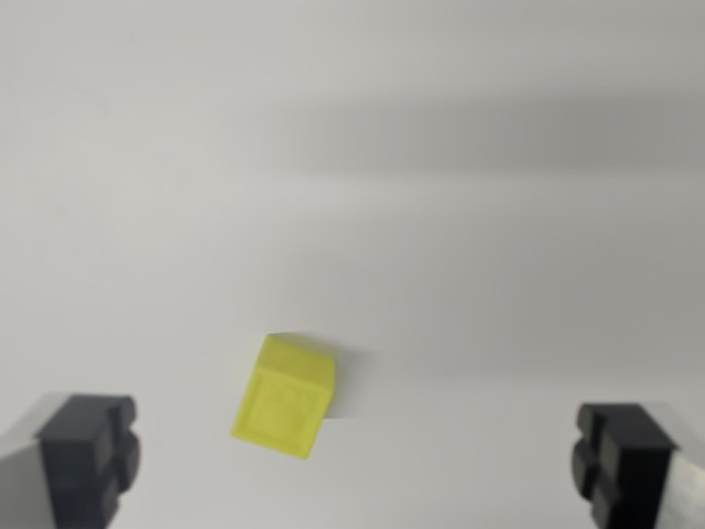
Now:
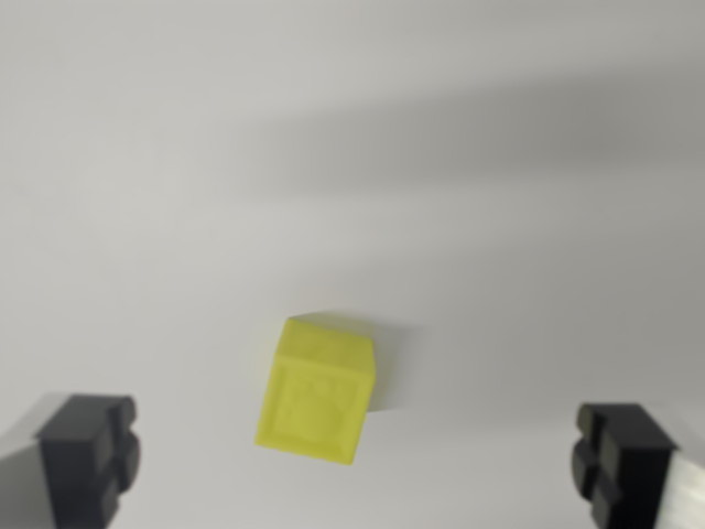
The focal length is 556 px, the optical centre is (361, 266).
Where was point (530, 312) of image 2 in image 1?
[464, 349]
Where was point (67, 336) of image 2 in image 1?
[81, 332]
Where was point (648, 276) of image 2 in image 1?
[560, 329]
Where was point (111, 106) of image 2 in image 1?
[142, 150]
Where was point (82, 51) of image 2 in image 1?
[123, 104]
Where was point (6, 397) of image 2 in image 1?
[21, 377]
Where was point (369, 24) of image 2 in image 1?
[357, 110]
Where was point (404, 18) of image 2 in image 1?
[385, 109]
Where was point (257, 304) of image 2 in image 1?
[243, 321]
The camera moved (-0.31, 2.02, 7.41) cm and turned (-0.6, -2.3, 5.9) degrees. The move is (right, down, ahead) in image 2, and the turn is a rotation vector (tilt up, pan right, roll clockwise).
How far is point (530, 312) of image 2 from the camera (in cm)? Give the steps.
Same point in image 1: (464, 349)
Lens distortion: small
Corrected for the turn = (464, 349) rotated by (0.6, 2.3, -5.9) degrees = (495, 332)
Parallax in x = 495 - 530 = -35 px
Pixels from centre = 495 - 361 = 134 px
Depth = (focal length * move right - pixels from centre * move ahead) / parallax = (556 * (-0.31) - 134 * 7.41) / (-35) = (-172.36 - 992.94) / (-35) = -1165.3 / (-35) = 33.3 cm
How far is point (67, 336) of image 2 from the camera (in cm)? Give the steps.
Same point in image 1: (81, 332)
Lens distortion: small
Corrected for the turn = (81, 332) rotated by (0.6, 2.3, -5.9) degrees = (117, 352)
Parallax in x = 117 - 67 = 50 px
Pixels from centre = 117 - 361 = -244 px
Depth = (focal length * move right - pixels from centre * move ahead) / parallax = (556 * (-0.31) - (-244) * 7.41) / 50 = (-172.36 - (-1808.04)) / 50 = 1635.68 / 50 = 32.7 cm
